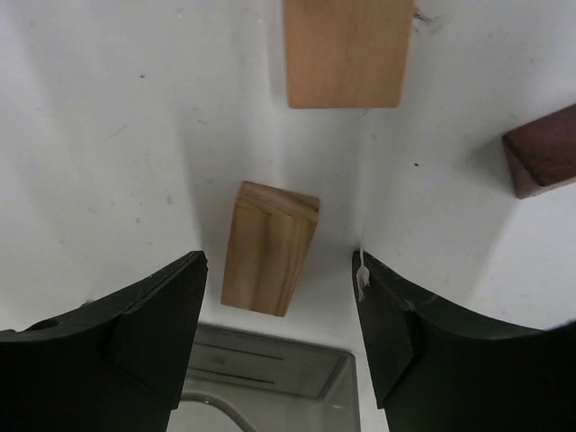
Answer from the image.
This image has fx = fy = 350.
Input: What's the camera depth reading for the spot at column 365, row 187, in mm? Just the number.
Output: 126
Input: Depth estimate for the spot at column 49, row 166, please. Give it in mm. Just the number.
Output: 134
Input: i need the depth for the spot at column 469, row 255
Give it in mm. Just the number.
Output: 141
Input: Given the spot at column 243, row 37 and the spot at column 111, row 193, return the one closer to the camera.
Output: spot at column 243, row 37
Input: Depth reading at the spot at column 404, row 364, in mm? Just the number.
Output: 82
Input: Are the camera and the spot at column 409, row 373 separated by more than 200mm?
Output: nope
